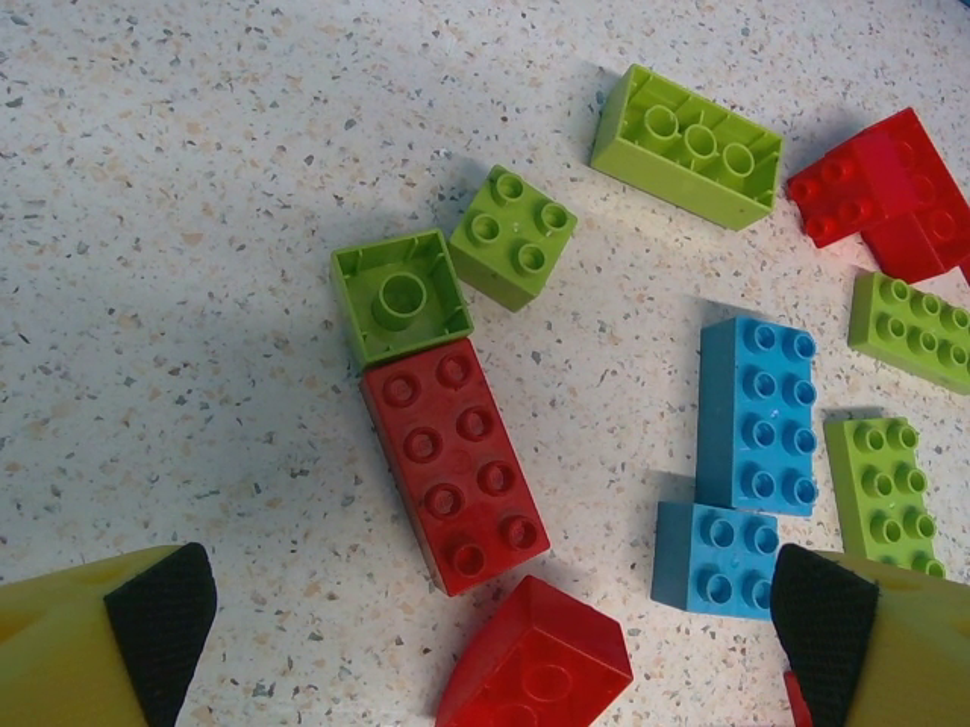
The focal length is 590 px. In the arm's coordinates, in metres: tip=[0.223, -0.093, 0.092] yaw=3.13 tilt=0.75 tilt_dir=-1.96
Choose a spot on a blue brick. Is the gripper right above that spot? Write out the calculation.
Blue brick: pixel (755, 439)
Spot straight below the gripper: (404, 540)
Gap right in the image ≈ 0.106 m
Gap up in the image ≈ 0.029 m
Image right, in the arm's axes = (cos(yaw), sin(yaw)) = (cos(3.13), sin(3.13)) = (-1.000, 0.012)
Image up, in the arm's axes = (-sin(yaw), cos(yaw)) = (-0.012, -1.000)
Move = gap right × image right + gap up × image up = 0.106 × (-1.000, 0.012) + 0.029 × (-0.012, -1.000) = (-0.106, -0.028) m
Goal = tip + move = (0.223, -0.093) + (-0.106, -0.028) = (0.117, -0.121) m
Distance to move = √((-0.106)² + (-0.028)²) = 0.110 m
Lined up (within 0.02 m)? 0.110 ≥ 0.02, so no
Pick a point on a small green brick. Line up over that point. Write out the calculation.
Small green brick: pixel (904, 326)
Spot straight below the gripper: (404, 540)
Gap right in the image ≈ 0.189 m
Gap up in the image ≈ 0.076 m
Image right, in the arm's axes = (cos(yaw), sin(yaw)) = (cos(3.13), sin(3.13)) = (-1.000, 0.012)
Image up, in the arm's axes = (-sin(yaw), cos(yaw)) = (-0.012, -1.000)
Move = gap right × image right + gap up × image up = 0.189 × (-1.000, 0.012) + 0.076 × (-0.012, -1.000) = (-0.190, -0.074) m
Goal = tip + move = (0.223, -0.093) + (-0.190, -0.074) = (0.033, -0.167) m
Distance to move = √((-0.190)² + (-0.074)²) = 0.204 m
Lined up to begin with (within 0.02 m)? 0.204 ≥ 0.02, so no
